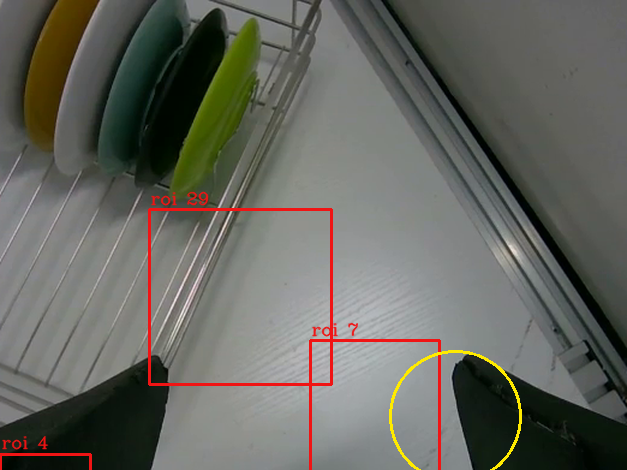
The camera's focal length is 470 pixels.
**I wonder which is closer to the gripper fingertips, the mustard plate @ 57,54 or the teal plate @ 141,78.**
the teal plate

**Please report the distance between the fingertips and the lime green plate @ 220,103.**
~22cm

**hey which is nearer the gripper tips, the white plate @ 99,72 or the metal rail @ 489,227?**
the white plate

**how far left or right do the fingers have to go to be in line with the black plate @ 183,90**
8cm to the left

